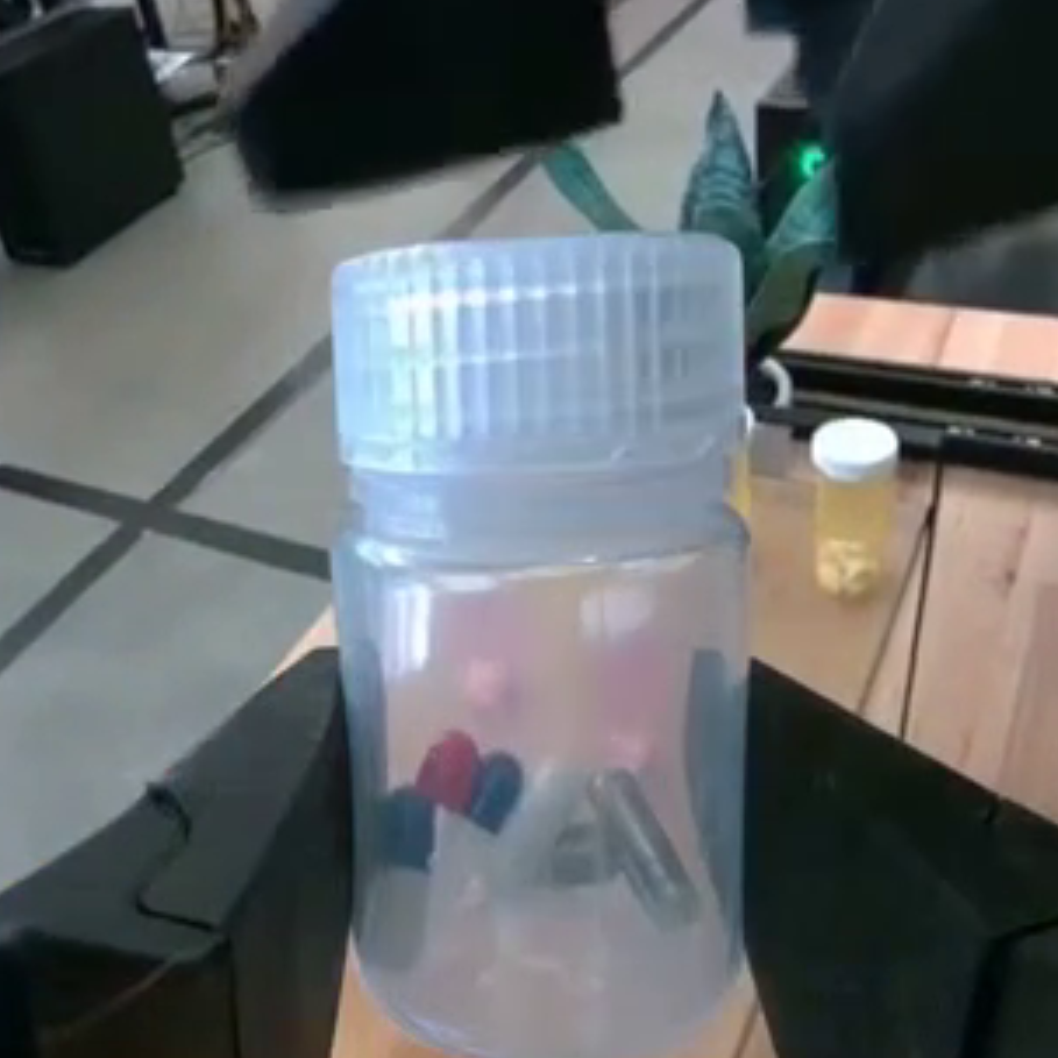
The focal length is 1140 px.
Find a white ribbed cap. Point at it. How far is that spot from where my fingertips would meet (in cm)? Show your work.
Where the fingertips would meet: pixel (555, 709), depth: about 11.0 cm
White ribbed cap: pixel (539, 357), depth: about 8.4 cm
Forward = object depth - fingertip depth = 8.4 - 11.0 = -2.6 cm
Right of the fingertips: about -0.3 cm
Down from the fingertips: about -3.1 cm
Straight-line distance = sqrt(forward^2 + right^2 + down^2) = sqrt((-2.6)^2 + (-0.3)^2 + (-3.1)^2) = 4.1 cm
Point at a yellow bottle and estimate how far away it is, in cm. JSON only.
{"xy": [850, 448], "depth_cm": 37.7}
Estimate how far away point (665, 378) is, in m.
0.086
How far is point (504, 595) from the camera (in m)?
0.087
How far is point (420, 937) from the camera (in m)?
0.093
